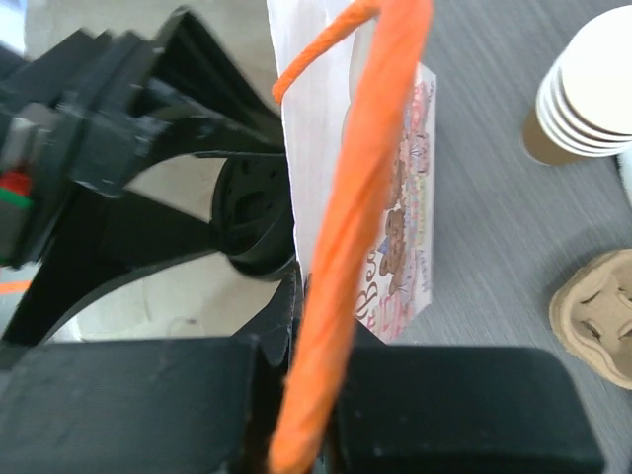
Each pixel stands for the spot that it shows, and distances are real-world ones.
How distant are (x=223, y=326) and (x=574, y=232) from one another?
0.390 meters

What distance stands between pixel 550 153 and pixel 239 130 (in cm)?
32.0

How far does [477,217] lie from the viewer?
1.335 ft

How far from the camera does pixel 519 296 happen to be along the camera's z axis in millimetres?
396

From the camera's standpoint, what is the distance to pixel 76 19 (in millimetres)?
508

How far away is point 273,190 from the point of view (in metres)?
0.194

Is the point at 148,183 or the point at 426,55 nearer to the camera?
the point at 426,55

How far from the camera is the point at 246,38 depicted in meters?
0.464

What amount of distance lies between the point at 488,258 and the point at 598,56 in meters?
0.204

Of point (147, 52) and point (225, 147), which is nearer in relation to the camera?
point (147, 52)

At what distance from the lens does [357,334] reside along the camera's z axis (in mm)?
84

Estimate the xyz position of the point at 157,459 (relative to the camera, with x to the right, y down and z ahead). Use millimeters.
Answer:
(-12, 17, 29)

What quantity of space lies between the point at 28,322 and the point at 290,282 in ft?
0.304

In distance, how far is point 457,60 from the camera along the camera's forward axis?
41.7 cm

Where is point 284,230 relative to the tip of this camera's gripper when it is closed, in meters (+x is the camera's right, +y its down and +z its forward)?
(-0.013, -0.021, 0.036)

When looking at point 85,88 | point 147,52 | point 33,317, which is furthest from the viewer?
point 33,317

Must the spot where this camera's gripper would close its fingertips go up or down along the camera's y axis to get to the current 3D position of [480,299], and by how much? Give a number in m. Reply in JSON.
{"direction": "down", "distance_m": 0.048}

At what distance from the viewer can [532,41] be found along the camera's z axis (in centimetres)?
40.4

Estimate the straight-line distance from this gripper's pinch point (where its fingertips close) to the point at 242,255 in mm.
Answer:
63

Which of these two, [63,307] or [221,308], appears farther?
[221,308]

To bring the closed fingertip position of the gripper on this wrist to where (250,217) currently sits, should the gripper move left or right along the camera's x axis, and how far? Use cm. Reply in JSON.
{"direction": "left", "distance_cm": 3.3}

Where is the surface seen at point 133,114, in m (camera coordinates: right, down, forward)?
(-0.043, -0.029, 0.091)

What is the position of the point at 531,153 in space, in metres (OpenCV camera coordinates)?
(0.215, -0.084, 0.386)

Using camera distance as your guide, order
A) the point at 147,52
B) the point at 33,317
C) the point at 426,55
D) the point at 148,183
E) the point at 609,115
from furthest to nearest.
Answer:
the point at 148,183 → the point at 426,55 → the point at 609,115 → the point at 33,317 → the point at 147,52

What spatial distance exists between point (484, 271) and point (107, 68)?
391 millimetres

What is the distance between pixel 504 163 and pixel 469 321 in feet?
0.558

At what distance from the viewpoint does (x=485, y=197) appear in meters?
0.406
